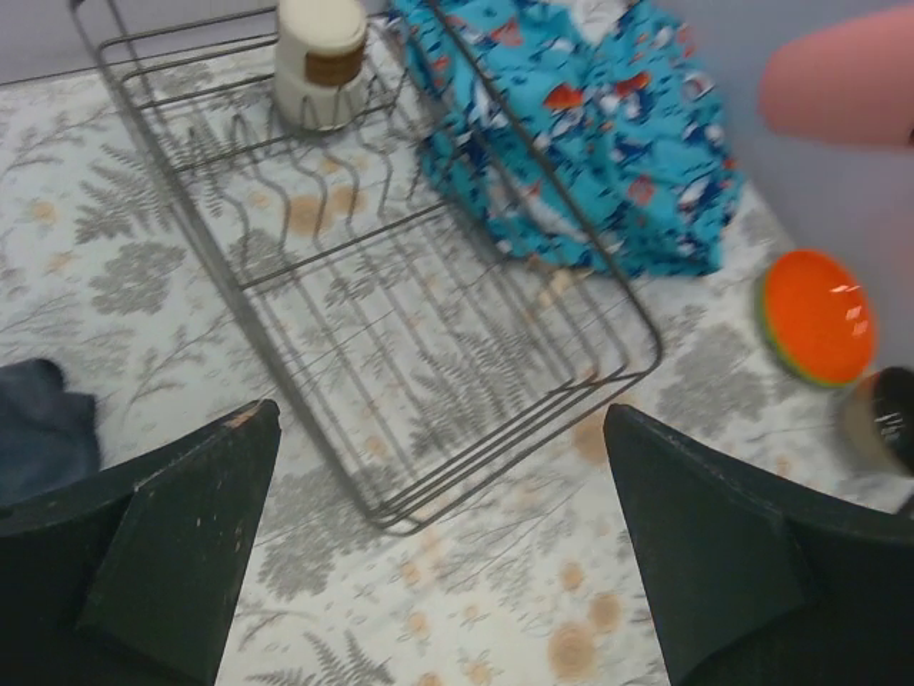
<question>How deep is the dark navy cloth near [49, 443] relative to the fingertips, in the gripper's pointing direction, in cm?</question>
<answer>Roughly 9.7 centimetres ahead of the tips.</answer>
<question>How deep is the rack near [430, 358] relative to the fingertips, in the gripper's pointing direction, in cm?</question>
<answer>Roughly 21.3 centimetres ahead of the tips.</answer>
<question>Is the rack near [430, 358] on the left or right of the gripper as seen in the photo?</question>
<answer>Going by the photo, left.</answer>
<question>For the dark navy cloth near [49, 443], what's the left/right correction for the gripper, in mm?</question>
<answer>About 254 millimetres left, I think.</answer>
